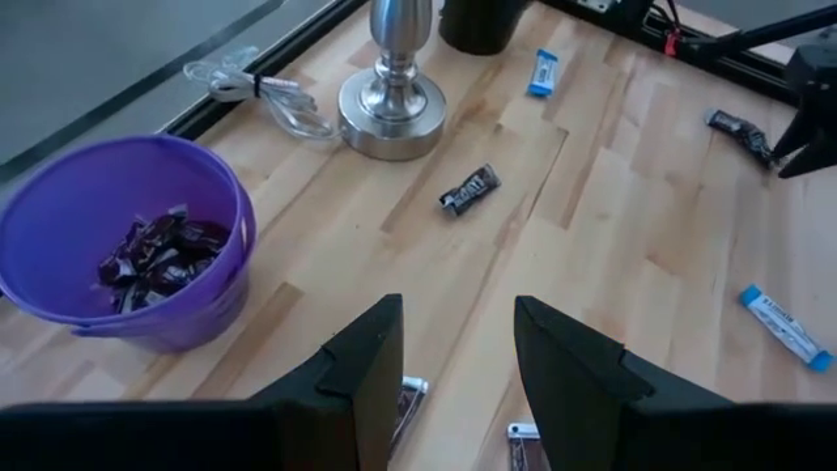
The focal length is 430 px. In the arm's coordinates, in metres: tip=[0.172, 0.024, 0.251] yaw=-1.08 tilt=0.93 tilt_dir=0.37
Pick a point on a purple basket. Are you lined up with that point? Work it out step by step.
Purple basket: pixel (124, 242)
Spot straight below the gripper: (380, 445)
Offset right in the picture ≈ -0.223 m
Offset up in the picture ≈ 0.142 m
Picture right, in the arm's axes = (cos(yaw), sin(yaw)) = (cos(-1.08), sin(-1.08)) = (0.471, -0.882)
Picture up, in the arm's axes = (-sin(yaw), cos(yaw)) = (0.882, 0.471)
Move = offset right × picture right + offset up × picture up = -0.223 × (0.471, -0.882) + 0.142 × (0.882, 0.471) = (0.020, 0.264) m
Target = tip + move = (0.172, 0.024) + (0.020, 0.264) = (0.192, 0.288) m
Distance to move = √(0.020² + 0.264²) = 0.265 m
Lined up (within 0.02 m)? 0.265 ≥ 0.02, so no
